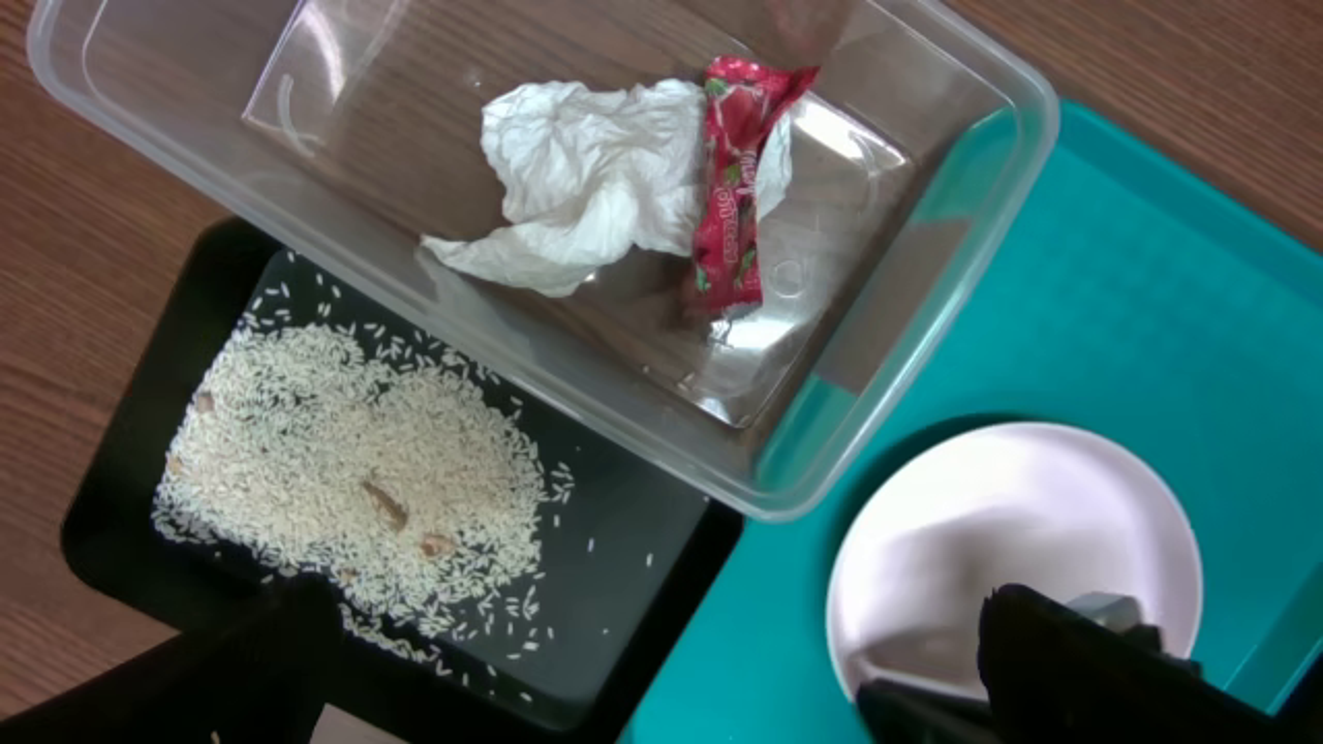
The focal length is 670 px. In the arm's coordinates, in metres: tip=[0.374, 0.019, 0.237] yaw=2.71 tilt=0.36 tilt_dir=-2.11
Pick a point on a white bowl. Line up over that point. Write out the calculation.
White bowl: at (1026, 505)
Where the gripper would land: (645, 422)
Error right in the picture ≈ 0.195 m
Error up in the picture ≈ -0.055 m
Picture right, in the arm's axes = (cos(yaw), sin(yaw)) = (cos(2.71), sin(2.71)) = (-0.908, 0.418)
Picture up, in the arm's axes = (-sin(yaw), cos(yaw)) = (-0.418, -0.908)
Move = error right × picture right + error up × picture up = 0.195 × (-0.908, 0.418) + (-0.055) × (-0.418, -0.908) = (-0.154, 0.131) m
New position = tip + move = (0.374, 0.019) + (-0.154, 0.131) = (0.220, 0.150) m
Length of the move = √((-0.154)² + 0.131²) = 0.202 m
Lined up before moving (within 0.02 m)? 0.202 ≥ 0.02, so no
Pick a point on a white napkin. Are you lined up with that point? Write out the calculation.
White napkin: at (594, 153)
Where the gripper would land: (645, 422)
Error right in the picture ≈ -0.022 m
Error up in the picture ≈ 0.107 m
Picture right, in the arm's axes = (cos(yaw), sin(yaw)) = (cos(2.71), sin(2.71)) = (-0.908, 0.418)
Picture up, in the arm's axes = (-sin(yaw), cos(yaw)) = (-0.418, -0.908)
Move = error right × picture right + error up × picture up = -0.022 × (-0.908, 0.418) + 0.107 × (-0.418, -0.908) = (-0.025, -0.106) m
New position = tip + move = (0.374, 0.019) + (-0.025, -0.106) = (0.349, -0.087) m
Length of the move = √((-0.025)² + (-0.106)²) = 0.109 m
Lined up (within 0.02 m)? 0.109 ≥ 0.02, so no
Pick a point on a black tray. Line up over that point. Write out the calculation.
Black tray: at (635, 509)
Where the gripper would land: (645, 422)
Error right in the picture ≈ -0.004 m
Error up in the picture ≈ -0.060 m
Picture right, in the arm's axes = (cos(yaw), sin(yaw)) = (cos(2.71), sin(2.71)) = (-0.908, 0.418)
Picture up, in the arm's axes = (-sin(yaw), cos(yaw)) = (-0.418, -0.908)
Move = error right × picture right + error up × picture up = -0.004 × (-0.908, 0.418) + (-0.060) × (-0.418, -0.908) = (0.029, 0.053) m
New position = tip + move = (0.374, 0.019) + (0.029, 0.053) = (0.403, 0.072) m
Length of the move = √(0.029² + 0.053²) = 0.060 m
Lined up before moving (within 0.02 m)? 0.060 ≥ 0.02, so no
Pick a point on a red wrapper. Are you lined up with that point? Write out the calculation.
Red wrapper: at (751, 89)
Where the gripper would land: (645, 422)
Error right in the picture ≈ 0.047 m
Error up in the picture ≈ 0.140 m
Picture right, in the arm's axes = (cos(yaw), sin(yaw)) = (cos(2.71), sin(2.71)) = (-0.908, 0.418)
Picture up, in the arm's axes = (-sin(yaw), cos(yaw)) = (-0.418, -0.908)
Move = error right × picture right + error up × picture up = 0.047 × (-0.908, 0.418) + 0.140 × (-0.418, -0.908) = (-0.101, -0.107) m
New position = tip + move = (0.374, 0.019) + (-0.101, -0.107) = (0.273, -0.088) m
Length of the move = √((-0.101)² + (-0.107)²) = 0.147 m
Lined up (within 0.02 m)? 0.147 ≥ 0.02, so no
